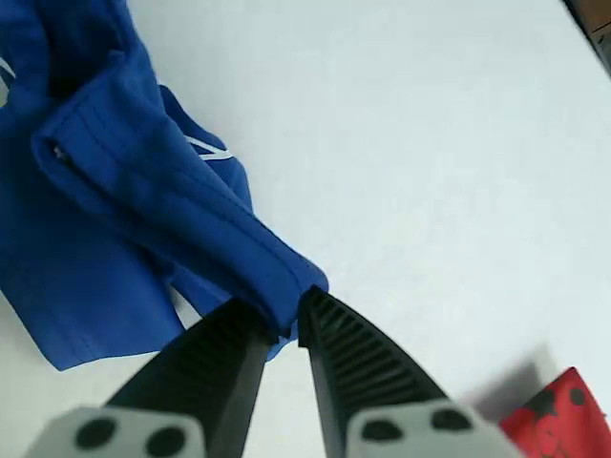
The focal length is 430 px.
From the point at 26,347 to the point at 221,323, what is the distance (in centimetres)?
15.1

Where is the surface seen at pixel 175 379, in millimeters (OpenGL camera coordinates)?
(-26, -32, -90)

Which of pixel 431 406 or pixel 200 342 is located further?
pixel 200 342

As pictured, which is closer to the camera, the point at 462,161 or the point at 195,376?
the point at 195,376

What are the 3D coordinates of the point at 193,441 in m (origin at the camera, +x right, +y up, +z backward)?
(-0.017, -0.036, -0.071)

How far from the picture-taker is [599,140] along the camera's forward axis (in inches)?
13.36

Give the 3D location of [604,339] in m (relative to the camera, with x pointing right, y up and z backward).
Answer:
(0.226, -0.086, -0.322)

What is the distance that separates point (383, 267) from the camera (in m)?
0.272

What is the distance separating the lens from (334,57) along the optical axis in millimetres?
277

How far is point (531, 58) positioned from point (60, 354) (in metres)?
0.359

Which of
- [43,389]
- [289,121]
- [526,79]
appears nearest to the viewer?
[43,389]

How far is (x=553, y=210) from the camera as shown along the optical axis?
0.318 m

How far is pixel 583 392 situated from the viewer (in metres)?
0.271

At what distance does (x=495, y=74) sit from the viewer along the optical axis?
315mm

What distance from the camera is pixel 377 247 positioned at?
27.2 cm

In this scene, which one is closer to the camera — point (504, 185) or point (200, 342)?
point (200, 342)

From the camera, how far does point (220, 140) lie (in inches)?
9.24

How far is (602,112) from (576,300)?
152 millimetres

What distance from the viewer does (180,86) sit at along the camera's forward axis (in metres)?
0.245

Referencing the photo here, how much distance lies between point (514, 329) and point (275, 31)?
0.252m

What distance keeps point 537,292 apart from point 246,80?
245 mm

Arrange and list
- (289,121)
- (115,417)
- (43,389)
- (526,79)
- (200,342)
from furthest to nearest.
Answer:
(526,79)
(289,121)
(43,389)
(200,342)
(115,417)

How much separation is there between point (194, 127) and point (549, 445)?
272mm
